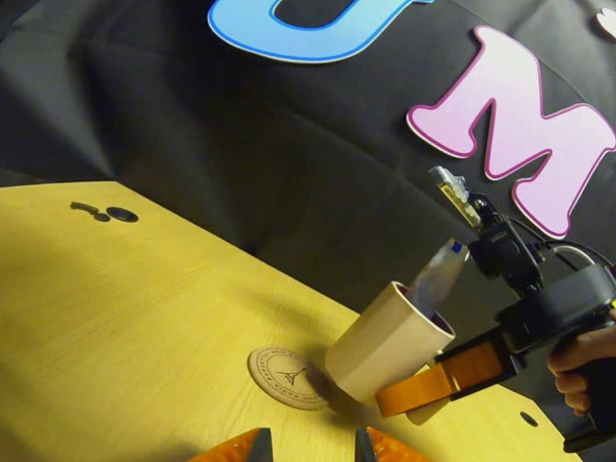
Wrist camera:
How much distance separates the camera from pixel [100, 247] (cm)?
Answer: 31.9
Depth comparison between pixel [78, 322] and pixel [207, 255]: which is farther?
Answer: pixel [207, 255]
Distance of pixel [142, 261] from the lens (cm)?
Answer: 34.1
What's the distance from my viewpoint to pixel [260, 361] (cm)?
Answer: 26.8
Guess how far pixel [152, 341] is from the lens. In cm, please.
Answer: 22.3
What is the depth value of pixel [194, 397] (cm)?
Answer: 18.7
